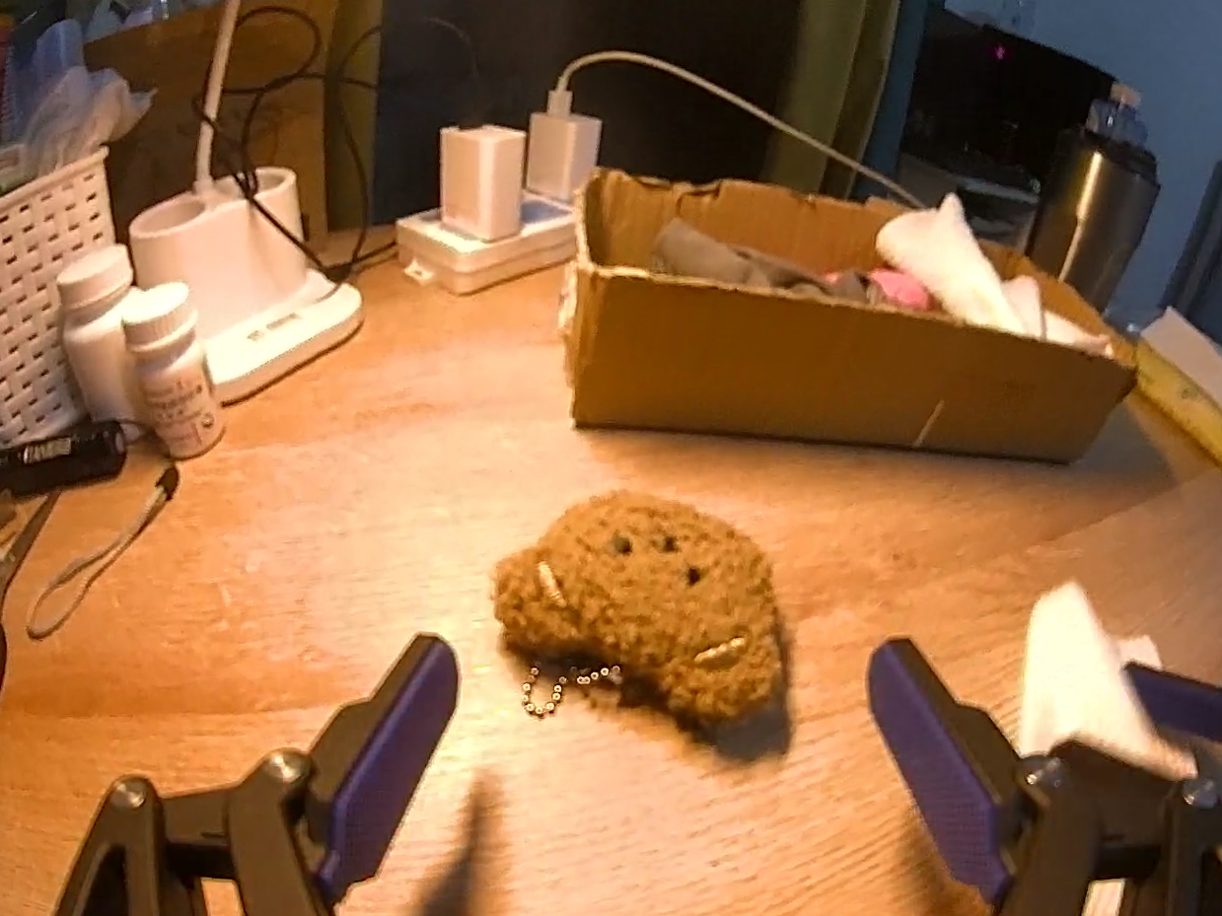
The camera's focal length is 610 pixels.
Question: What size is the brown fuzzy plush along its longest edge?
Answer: The true length of the brown fuzzy plush, not its pixel size, is 0.068 m.

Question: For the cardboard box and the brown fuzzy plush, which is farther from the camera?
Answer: Between the cardboard box and the brown fuzzy plush, the more distant from the lens is the cardboard box.

